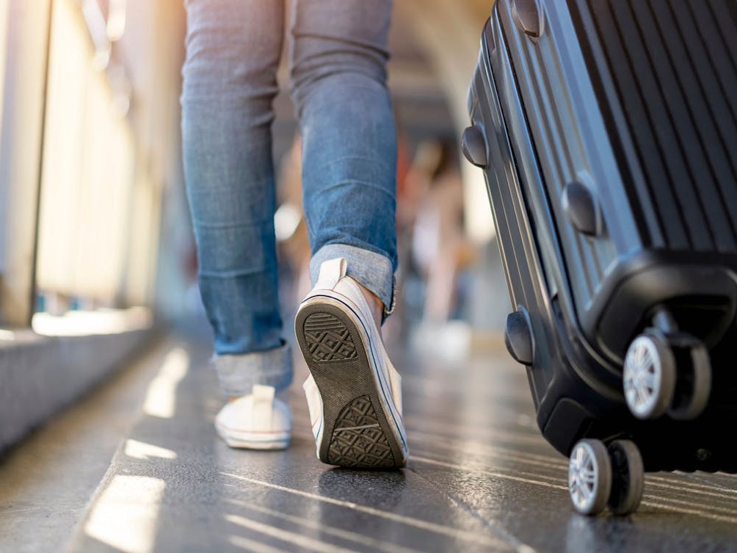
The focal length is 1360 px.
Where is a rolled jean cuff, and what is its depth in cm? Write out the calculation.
Position in the image: (360, 270)
Endpoints: (318, 249), (394, 286)
Size in pixels = √((394 - 318)² + (286 - 249)²) = 85 px
Physical size ≈ 8.9 cm
Distance from the camera = focal length × physical size / size in pixels = 1360 × 8.9 / 85 = 142.4 cm
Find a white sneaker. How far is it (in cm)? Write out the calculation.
Position in the image: (348, 377)
Endpoints: (324, 264), (369, 467)
Size in pixels = √((369 - 324)² + (467 - 264)²) = 208 px
Physical size ≈ 21.3 cm
Distance from the camera = focal length × physical size / size in pixels = 1360 × 21.3 / 208 = 139.3 cm
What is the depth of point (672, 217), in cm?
118.0
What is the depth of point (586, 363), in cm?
123.2
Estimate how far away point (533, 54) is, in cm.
132.5
